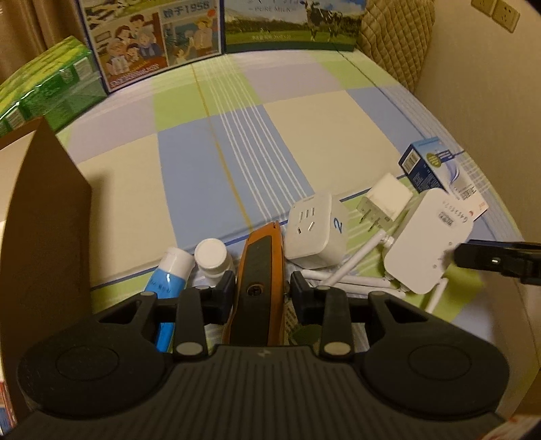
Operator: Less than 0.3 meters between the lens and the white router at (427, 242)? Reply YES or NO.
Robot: YES
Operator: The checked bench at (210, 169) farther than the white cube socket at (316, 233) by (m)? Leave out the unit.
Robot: 0.077
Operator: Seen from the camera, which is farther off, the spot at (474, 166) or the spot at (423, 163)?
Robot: spot at (474, 166)
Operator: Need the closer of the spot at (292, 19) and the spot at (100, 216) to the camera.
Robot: spot at (100, 216)
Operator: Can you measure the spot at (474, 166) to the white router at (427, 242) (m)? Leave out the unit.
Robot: 0.269
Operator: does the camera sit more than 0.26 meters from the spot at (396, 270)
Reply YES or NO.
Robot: NO
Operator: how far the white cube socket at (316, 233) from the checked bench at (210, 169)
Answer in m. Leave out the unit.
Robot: 0.141
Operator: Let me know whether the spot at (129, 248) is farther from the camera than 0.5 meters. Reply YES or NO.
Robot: NO
